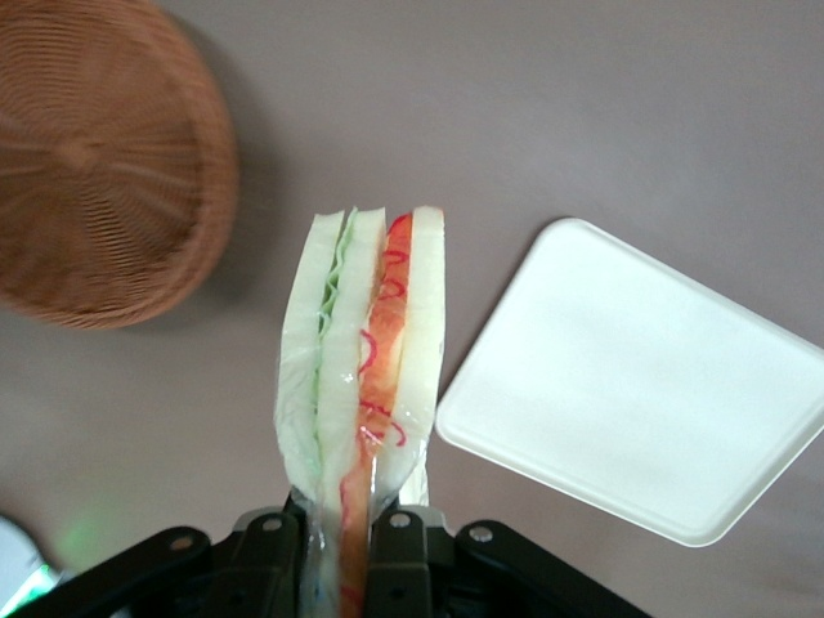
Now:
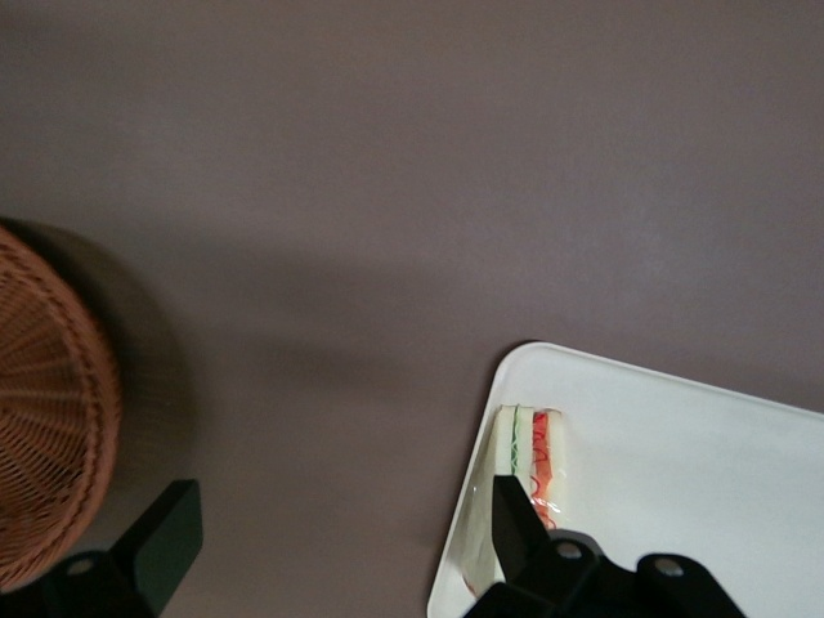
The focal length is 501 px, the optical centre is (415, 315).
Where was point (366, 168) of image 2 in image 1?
[479, 33]
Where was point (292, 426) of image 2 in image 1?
hidden
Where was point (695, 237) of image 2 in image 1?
[727, 162]
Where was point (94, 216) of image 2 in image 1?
[224, 19]
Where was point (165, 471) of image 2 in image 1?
[249, 263]
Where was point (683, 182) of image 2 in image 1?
[733, 112]
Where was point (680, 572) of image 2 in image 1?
on the gripper
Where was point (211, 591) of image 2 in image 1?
[270, 366]
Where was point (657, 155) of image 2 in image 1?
[721, 83]
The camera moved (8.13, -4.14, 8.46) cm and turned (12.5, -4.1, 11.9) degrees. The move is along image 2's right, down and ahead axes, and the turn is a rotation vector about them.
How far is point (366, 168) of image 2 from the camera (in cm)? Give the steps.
Same point in image 1: (479, 33)
Lens distortion: small
Corrected for the turn = (479, 33) rotated by (-12.5, 4.1, -11.9) degrees = (464, 151)
Parallax in x = 464 - 366 = 98 px
Pixels from centre = 464 - 415 = 49 px
Depth = (focal length * move right - pixels from centre * move ahead) / parallax = (501 * 8.13 - 49 * 8.46) / 98 = (4073.13 - 414.54) / 98 = 3658.59 / 98 = 37.3 cm
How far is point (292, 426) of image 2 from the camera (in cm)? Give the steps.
Same point in image 1: hidden, so can't triangulate
Depth: about 39.7 cm
